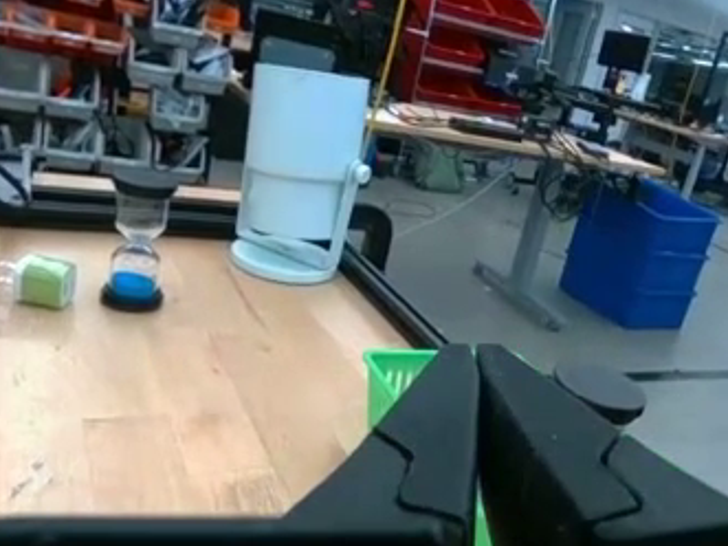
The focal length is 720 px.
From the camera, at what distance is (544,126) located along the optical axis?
2.877 meters

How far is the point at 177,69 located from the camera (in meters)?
2.113

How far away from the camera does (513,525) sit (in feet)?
0.263

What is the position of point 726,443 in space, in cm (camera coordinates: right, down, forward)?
(117.2, 55.0, 223.9)

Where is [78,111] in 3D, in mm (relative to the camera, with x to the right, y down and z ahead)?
(-836, -476, 2118)

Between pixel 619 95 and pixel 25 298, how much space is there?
14.853ft

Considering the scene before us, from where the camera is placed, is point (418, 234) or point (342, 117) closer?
point (342, 117)

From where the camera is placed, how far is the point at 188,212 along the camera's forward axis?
73.1 centimetres

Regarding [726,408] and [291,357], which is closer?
[291,357]

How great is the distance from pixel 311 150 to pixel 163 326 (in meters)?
0.199

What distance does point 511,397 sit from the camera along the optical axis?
83mm

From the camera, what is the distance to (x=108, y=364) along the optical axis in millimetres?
471

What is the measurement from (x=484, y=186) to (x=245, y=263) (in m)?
3.964

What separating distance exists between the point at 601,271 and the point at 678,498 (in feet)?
10.418

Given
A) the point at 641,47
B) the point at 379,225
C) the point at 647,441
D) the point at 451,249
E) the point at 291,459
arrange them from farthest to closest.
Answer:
1. the point at 641,47
2. the point at 451,249
3. the point at 647,441
4. the point at 379,225
5. the point at 291,459

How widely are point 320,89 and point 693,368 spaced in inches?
100.89

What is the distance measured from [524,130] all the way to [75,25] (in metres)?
1.618

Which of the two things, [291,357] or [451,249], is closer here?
[291,357]

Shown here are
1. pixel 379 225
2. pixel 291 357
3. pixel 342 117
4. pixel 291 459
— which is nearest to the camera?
pixel 291 459

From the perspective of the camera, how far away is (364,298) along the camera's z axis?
26.05 inches

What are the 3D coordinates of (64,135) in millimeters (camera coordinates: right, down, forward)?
(-888, -411, 2154)

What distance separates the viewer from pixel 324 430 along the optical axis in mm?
448

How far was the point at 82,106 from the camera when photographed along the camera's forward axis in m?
2.119
